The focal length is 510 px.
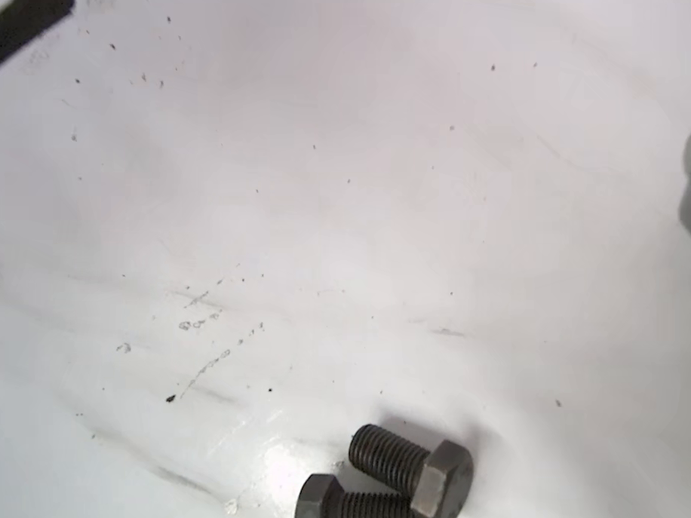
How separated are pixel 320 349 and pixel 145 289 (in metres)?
0.10

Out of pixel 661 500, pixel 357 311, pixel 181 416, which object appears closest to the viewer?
pixel 661 500

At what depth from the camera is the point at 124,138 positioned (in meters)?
0.28

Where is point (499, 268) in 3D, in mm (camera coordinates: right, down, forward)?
(56, 3, 179)

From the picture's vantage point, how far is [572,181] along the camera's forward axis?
6.90 inches

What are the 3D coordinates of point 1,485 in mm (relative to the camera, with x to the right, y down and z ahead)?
(-161, 103, 260)

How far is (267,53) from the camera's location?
0.25m

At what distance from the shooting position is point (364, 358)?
7.62 inches

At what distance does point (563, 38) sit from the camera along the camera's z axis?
19.1 centimetres

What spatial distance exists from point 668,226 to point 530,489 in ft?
0.31

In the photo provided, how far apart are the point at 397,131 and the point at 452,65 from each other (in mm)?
32

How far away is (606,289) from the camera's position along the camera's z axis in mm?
160

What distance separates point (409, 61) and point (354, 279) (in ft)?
0.29

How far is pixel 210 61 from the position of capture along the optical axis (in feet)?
0.88

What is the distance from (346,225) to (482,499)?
11.2 cm

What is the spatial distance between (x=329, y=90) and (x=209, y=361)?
0.12 metres

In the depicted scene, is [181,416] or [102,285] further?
[102,285]

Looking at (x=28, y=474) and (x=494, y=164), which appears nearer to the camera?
(x=494, y=164)

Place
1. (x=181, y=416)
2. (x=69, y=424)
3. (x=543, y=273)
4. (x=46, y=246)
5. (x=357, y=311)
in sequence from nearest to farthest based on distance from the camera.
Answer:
1. (x=543, y=273)
2. (x=357, y=311)
3. (x=181, y=416)
4. (x=69, y=424)
5. (x=46, y=246)

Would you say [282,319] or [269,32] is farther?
[269,32]

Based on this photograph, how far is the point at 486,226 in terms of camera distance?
0.607ft

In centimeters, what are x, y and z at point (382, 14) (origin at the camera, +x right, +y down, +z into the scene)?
(1.8, -9.6, 23.1)

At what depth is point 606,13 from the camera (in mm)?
186
